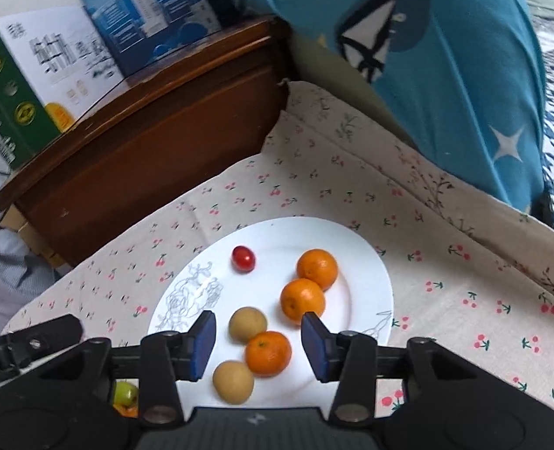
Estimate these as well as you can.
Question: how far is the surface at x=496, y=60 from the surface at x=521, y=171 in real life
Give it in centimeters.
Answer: Roughly 7.0 cm in a straight line.

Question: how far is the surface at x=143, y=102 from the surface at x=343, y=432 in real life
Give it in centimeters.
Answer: Roughly 39.4 cm in a straight line.

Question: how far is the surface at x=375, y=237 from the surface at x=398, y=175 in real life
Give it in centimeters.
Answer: Roughly 5.6 cm in a straight line.

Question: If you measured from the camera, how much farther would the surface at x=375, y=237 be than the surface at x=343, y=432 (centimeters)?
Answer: The gap is 22.1 cm.

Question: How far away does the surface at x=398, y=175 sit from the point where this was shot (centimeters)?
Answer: Depth: 25.0 cm.

